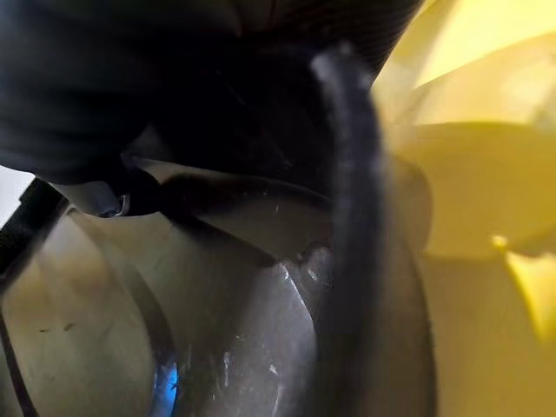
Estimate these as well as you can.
What's the depth to the spot at pixel (255, 195)? No need to be exact. Answer in a sentence. -> Relative to the camera, the spot at pixel (255, 195) sits at a depth of 0.12 m.
Which is nearer in depth, the spot at pixel (346, 311) or the spot at pixel (539, 163)? Answer in a sentence. -> Depth-wise, of the spot at pixel (346, 311) and the spot at pixel (539, 163), the nearer is the spot at pixel (346, 311).
Let me check the distance from the spot at pixel (346, 311) to the spot at pixel (68, 131). No need to be exact. Answer in a sentence. -> The distance separating the spot at pixel (346, 311) and the spot at pixel (68, 131) is roughly 0.09 m.
Where along the depth axis is the spot at pixel (502, 267), counting from the camera? No need to be exact. Tell me briefly. -> The spot at pixel (502, 267) sits 0.09 m from the camera.
Tell me how far into the scene the spot at pixel (68, 131) sits, measured from the camera. No need to be exact. Answer in a sentence. -> The z-distance from the camera to the spot at pixel (68, 131) is 0.06 m.
Can you tell how far the spot at pixel (502, 354) is from the camera? No need to be exact. Answer in a sentence. -> Seen from the camera, the spot at pixel (502, 354) lies at a depth of 0.08 m.
How much distance separates the camera from the spot at pixel (324, 354)? No need to be exact. Answer in a sentence. -> Along the camera's viewing axis, the spot at pixel (324, 354) is 0.08 m out.
How far is the spot at pixel (502, 267) located from the spot at pixel (539, 163)? No need to be exact. Answer in a sentence. -> Measured in 3D, the distance from the spot at pixel (502, 267) to the spot at pixel (539, 163) is 0.05 m.
